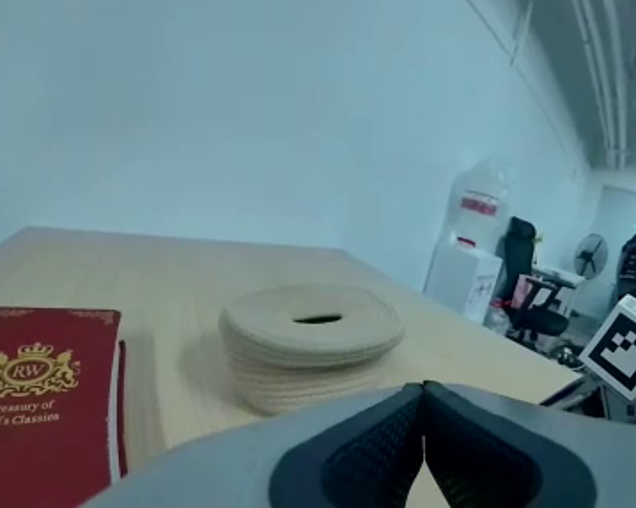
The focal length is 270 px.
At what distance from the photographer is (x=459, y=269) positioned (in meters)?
1.224

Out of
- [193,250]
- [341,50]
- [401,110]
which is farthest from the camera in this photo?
[401,110]

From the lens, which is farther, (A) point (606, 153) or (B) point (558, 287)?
(A) point (606, 153)

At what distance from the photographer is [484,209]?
3.808ft

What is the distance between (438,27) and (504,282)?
1.797m

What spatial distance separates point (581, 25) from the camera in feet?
3.063

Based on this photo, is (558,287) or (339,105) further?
(558,287)

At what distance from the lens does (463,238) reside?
126.5 cm

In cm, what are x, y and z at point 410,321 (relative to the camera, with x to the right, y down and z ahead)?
(18.4, 14.2, 52.1)

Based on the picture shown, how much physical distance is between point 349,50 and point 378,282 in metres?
0.816

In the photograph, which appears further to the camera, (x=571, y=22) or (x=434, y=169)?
(x=571, y=22)

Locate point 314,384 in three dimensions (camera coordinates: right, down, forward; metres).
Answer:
(-0.009, 0.126, 0.252)

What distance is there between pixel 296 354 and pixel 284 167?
2.478 ft

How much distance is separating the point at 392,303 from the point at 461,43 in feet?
4.427

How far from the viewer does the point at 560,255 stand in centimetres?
294.3

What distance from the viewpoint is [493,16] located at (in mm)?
1012

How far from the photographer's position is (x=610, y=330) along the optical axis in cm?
13.3

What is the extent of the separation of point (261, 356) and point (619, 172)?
220.12 inches

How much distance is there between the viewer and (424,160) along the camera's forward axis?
3.751ft

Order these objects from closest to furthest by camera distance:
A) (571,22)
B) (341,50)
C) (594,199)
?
(341,50) < (571,22) < (594,199)

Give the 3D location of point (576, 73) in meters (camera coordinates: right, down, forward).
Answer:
(2.685, -2.140, 1.696)

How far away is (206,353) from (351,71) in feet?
3.156

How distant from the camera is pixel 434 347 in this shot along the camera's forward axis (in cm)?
42.3
